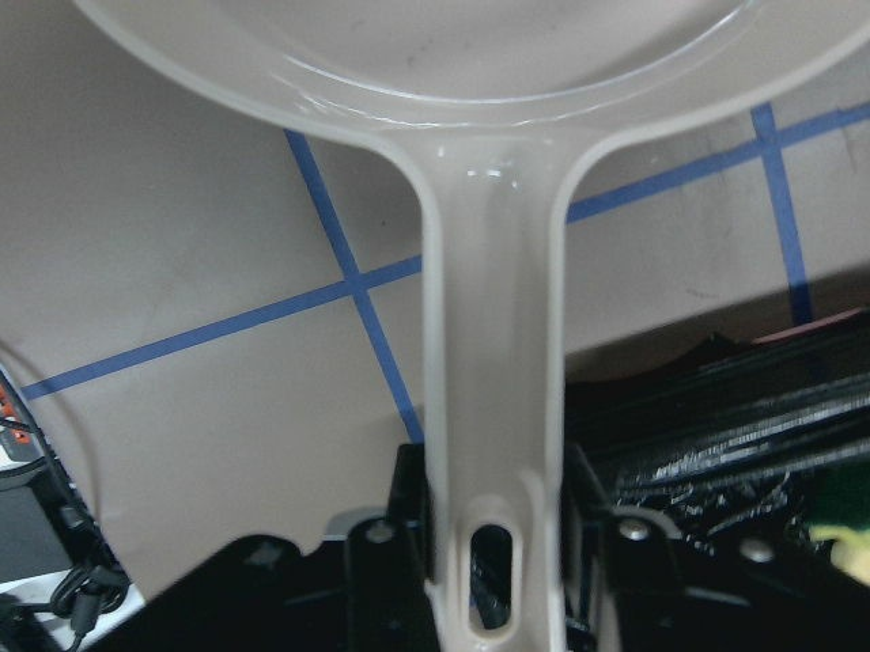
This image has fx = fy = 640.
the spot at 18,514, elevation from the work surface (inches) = 0
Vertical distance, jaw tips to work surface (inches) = 9
